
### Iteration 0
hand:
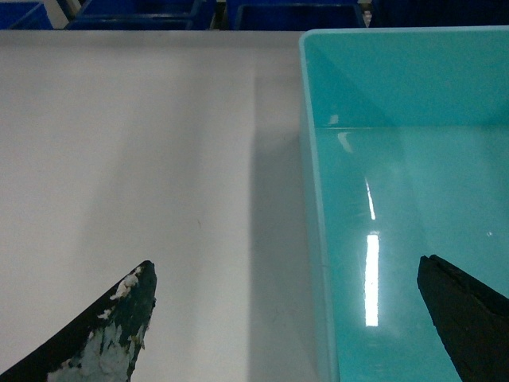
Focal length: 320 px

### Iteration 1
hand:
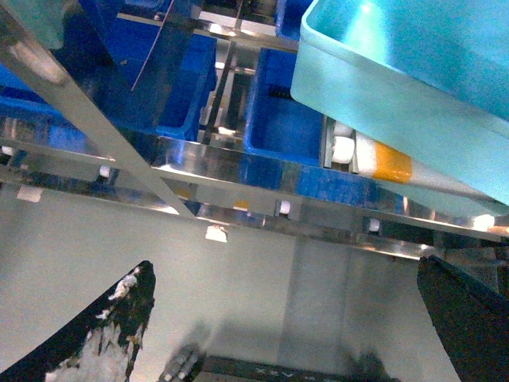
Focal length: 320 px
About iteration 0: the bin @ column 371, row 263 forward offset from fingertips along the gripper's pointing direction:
11 centimeters
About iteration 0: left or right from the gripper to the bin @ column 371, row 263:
right
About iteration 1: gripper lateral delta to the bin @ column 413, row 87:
right: 12 centimeters
